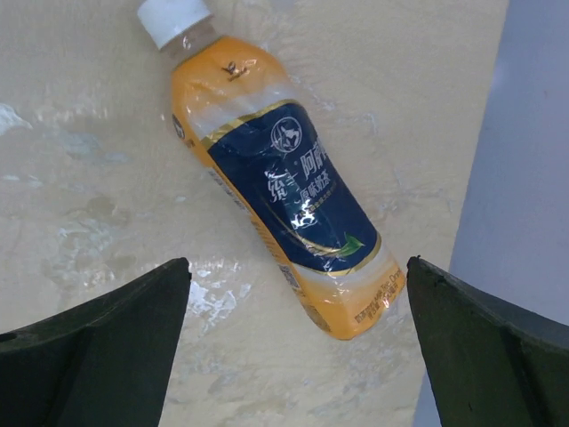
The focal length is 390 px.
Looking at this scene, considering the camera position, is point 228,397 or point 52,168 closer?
point 52,168

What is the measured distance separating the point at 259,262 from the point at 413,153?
0.14 metres

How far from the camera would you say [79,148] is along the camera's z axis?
210 millimetres

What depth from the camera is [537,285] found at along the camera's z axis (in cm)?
28.3

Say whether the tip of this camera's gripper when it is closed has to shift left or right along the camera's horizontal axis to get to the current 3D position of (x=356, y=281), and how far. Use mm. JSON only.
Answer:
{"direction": "right", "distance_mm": 38}

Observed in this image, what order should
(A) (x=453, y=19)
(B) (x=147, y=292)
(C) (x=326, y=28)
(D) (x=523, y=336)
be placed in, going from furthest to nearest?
1. (A) (x=453, y=19)
2. (C) (x=326, y=28)
3. (B) (x=147, y=292)
4. (D) (x=523, y=336)

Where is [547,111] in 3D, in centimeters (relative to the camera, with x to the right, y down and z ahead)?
(19.4, -7.5, 27.5)

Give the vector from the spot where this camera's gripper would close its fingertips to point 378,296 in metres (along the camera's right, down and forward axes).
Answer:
(0.054, 0.023, 0.089)

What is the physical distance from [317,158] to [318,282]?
7.2 cm

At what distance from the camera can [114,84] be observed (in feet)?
0.68

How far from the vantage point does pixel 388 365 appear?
0.35 metres

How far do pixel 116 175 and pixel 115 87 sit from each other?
4.7 cm

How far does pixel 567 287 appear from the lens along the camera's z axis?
264 mm

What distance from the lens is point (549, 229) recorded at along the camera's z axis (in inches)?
10.79

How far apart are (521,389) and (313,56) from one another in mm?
218

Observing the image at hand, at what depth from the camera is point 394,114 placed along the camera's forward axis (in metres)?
0.28

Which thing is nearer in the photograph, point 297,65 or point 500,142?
point 297,65

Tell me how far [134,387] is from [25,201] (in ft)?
0.52

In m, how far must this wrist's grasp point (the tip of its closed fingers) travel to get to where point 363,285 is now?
0.09

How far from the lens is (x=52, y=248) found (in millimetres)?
219

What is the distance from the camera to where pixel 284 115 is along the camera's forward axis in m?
0.19

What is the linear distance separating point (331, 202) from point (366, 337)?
168 mm

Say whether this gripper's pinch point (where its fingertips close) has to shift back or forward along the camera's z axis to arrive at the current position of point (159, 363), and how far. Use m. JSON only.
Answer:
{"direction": "back", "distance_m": 0.034}

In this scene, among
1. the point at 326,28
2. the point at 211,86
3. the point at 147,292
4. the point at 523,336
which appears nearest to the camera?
the point at 523,336

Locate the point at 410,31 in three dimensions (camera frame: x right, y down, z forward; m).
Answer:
(0.087, -0.125, 0.262)

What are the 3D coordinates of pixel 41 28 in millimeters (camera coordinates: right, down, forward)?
(-117, -89, 190)

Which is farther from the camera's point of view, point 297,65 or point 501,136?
point 501,136
